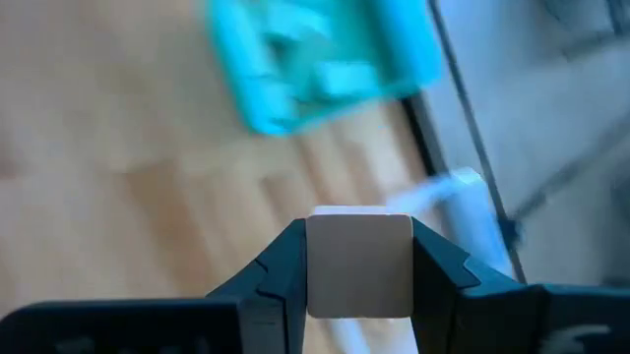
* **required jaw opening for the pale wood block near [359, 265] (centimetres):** 2.8
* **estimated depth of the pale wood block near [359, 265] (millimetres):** 87
